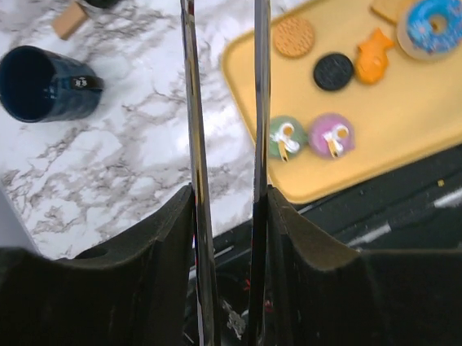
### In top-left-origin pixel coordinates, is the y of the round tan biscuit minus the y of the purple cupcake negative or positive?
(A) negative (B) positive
A

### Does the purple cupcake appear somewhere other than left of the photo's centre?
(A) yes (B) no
A

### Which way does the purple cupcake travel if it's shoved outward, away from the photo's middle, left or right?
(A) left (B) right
B

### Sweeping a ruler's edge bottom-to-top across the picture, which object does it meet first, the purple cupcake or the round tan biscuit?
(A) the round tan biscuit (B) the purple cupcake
B

